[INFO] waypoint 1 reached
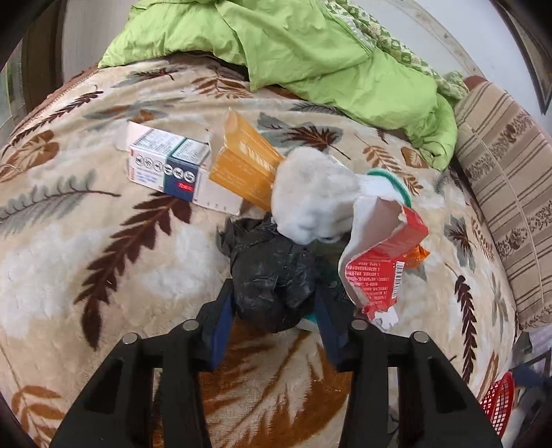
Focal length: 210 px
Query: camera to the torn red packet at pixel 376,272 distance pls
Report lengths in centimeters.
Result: I'd estimate 12.2 cm.
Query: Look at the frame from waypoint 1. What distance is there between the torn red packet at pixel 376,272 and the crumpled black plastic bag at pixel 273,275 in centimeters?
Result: Straight line: 6.9 cm.
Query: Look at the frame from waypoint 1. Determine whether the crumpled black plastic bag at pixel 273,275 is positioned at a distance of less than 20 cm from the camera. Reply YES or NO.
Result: YES
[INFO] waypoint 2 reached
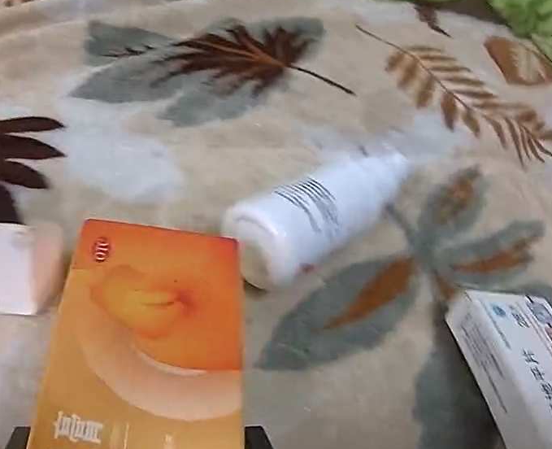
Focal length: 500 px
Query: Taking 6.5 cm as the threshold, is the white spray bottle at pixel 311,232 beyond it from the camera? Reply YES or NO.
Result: YES
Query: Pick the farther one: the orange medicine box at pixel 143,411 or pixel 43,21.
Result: The farther one is pixel 43,21.
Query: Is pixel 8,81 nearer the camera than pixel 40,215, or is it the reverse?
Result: I'd say pixel 40,215.
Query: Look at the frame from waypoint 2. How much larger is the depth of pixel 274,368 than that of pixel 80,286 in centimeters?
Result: Roughly 2.9 cm farther from the camera.
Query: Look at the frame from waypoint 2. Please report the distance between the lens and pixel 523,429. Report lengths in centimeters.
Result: Roughly 13.2 cm.
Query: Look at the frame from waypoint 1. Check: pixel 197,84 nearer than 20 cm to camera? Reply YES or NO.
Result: NO
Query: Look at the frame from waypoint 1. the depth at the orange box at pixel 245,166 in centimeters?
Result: Estimated at 12.6 cm.
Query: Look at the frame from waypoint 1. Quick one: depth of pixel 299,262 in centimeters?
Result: About 10.8 cm.
